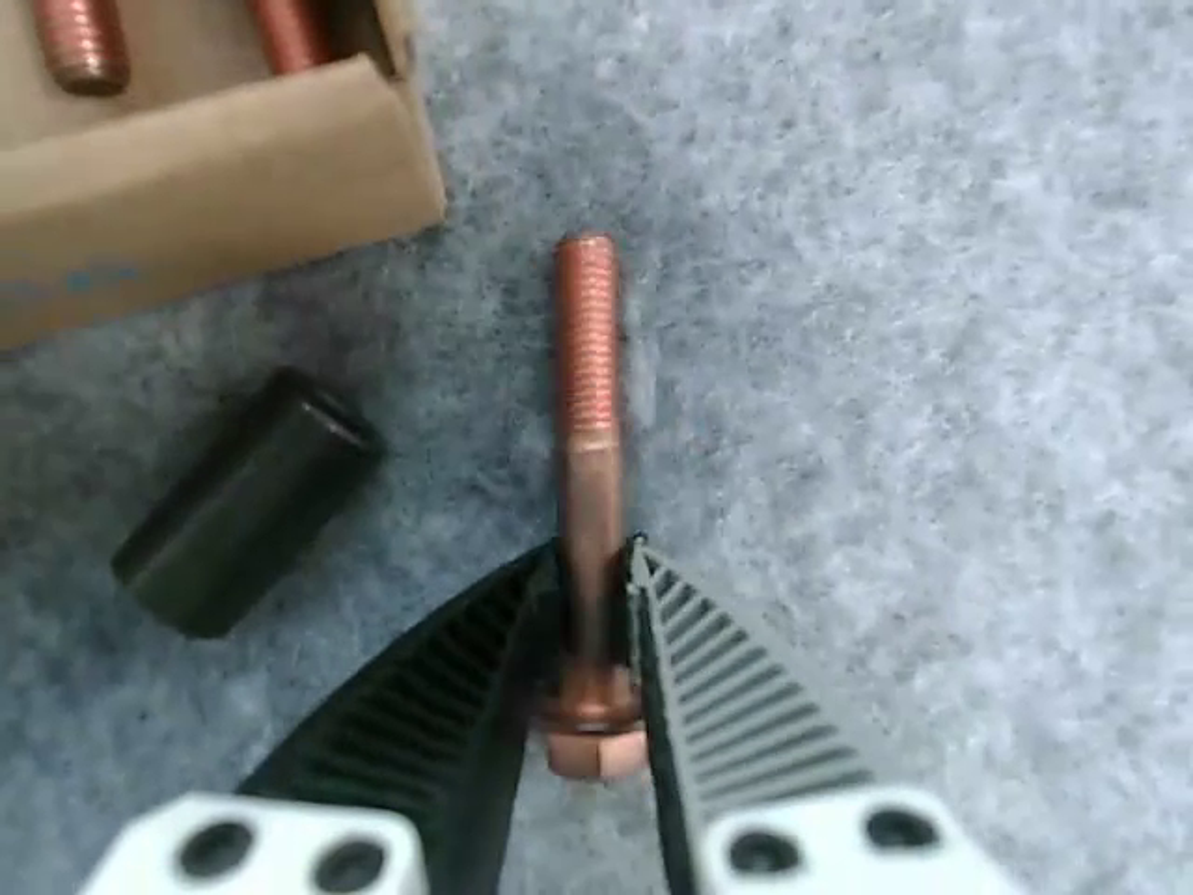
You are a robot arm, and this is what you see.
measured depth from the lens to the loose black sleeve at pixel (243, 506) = 10.7 centimetres
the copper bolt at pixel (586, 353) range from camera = 11.6 centimetres
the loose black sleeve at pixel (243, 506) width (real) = 1.8 centimetres
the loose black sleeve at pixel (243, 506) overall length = 3.6 centimetres
